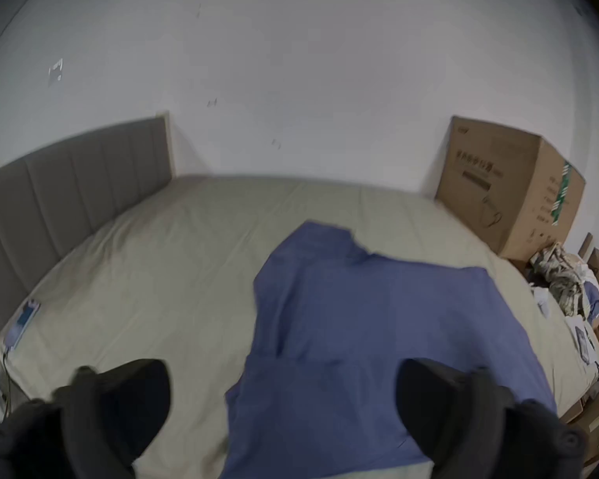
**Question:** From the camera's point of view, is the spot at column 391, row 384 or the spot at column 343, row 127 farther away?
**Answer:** spot at column 343, row 127

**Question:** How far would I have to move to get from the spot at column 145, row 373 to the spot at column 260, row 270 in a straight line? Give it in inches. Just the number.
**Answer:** 15.9

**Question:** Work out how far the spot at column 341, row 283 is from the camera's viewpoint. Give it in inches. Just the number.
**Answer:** 17.9

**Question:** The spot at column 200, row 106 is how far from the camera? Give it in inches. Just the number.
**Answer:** 36.9

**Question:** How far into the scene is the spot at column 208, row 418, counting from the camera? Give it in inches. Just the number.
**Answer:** 8.0

